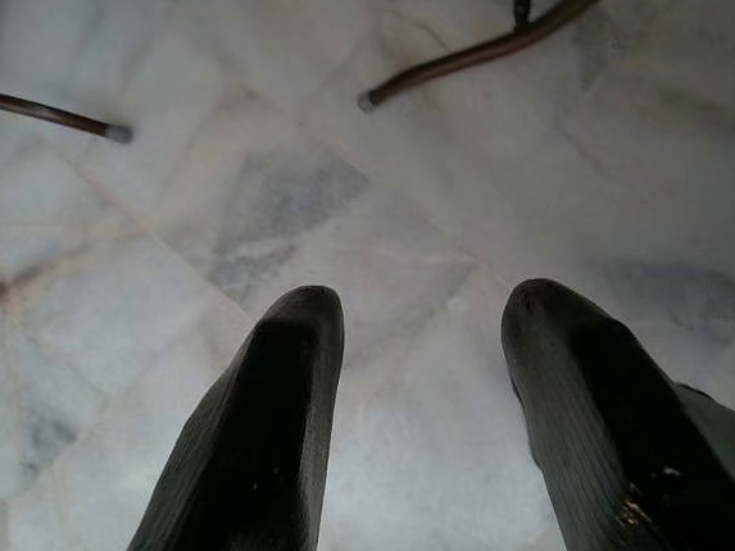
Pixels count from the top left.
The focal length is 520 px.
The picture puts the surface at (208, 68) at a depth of 812 mm.
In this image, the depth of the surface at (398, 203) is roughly 682 mm.
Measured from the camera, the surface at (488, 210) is 653 mm away.
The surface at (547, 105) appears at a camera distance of 650 mm.
